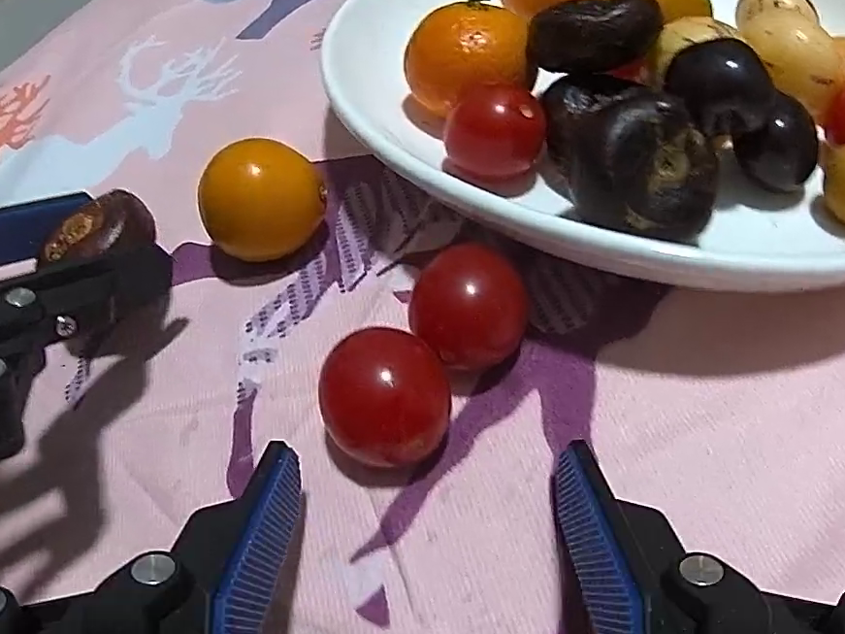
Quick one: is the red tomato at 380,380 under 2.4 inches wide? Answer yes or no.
Yes
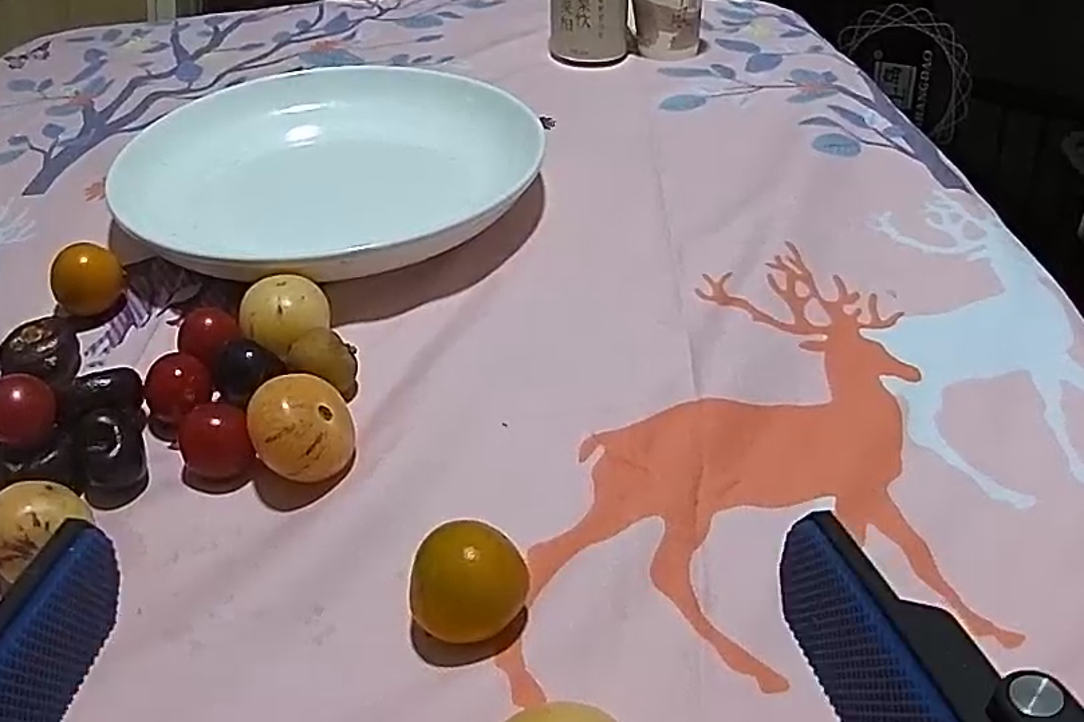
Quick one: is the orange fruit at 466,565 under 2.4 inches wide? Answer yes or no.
Yes
